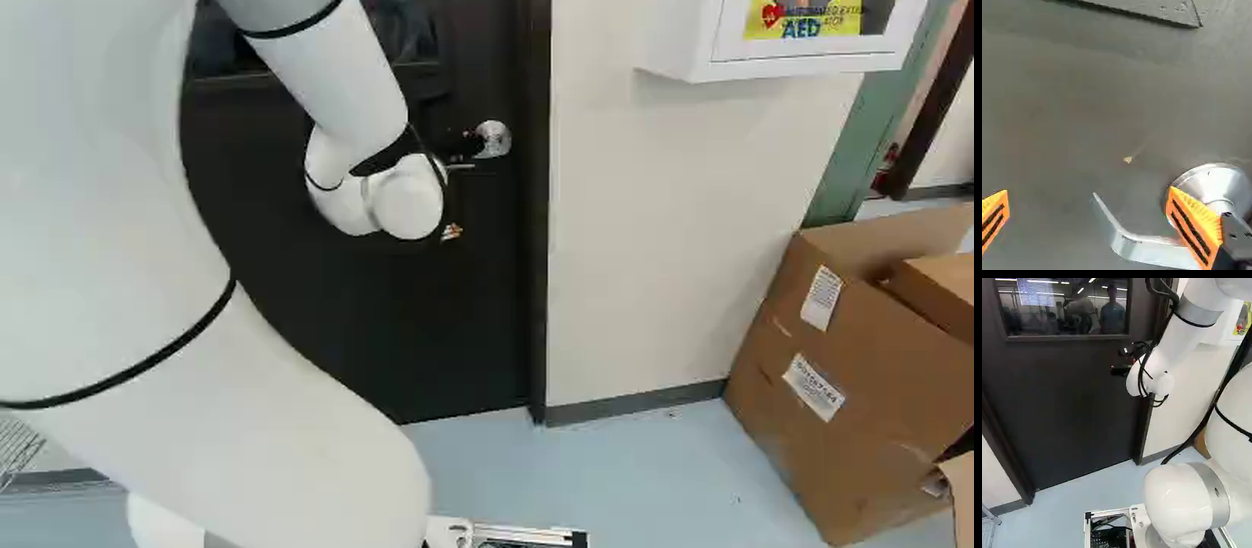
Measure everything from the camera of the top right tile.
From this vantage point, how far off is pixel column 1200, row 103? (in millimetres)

About 194 mm.

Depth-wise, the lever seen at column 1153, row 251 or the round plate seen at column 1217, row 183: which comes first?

The lever.

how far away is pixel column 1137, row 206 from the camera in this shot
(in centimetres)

About 22.5 cm.

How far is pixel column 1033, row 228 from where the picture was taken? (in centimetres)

About 22.0 cm.

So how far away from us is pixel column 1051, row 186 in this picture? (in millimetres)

About 203 mm.

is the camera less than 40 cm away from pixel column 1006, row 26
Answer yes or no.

Yes.

